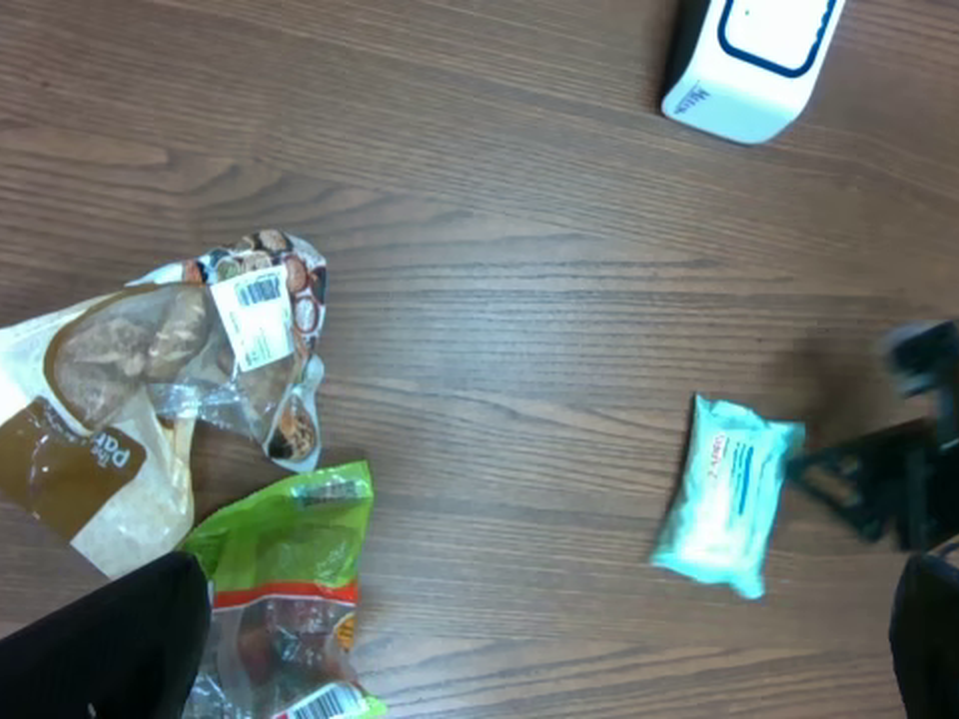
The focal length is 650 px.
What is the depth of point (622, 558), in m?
0.46
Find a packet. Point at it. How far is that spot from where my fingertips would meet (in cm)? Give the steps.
Where the fingertips would meet: at (533, 591), depth ~ 9.5 cm
Packet: at (712, 542), depth ~ 46.8 cm
Ahead = object depth - fingertip depth = 46.8 - 9.5 = 37.3 cm
Right of the fingertips ~ 12.5 cm
Down from the fingertips ~ 9.7 cm
Total distance = sqrt(ahead**2 + right**2 + down**2) = sqrt(37.3**2 + 12.5**2 + 9.7**2) = 40.5 cm
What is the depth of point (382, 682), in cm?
41.7
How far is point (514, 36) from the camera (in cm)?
44.7
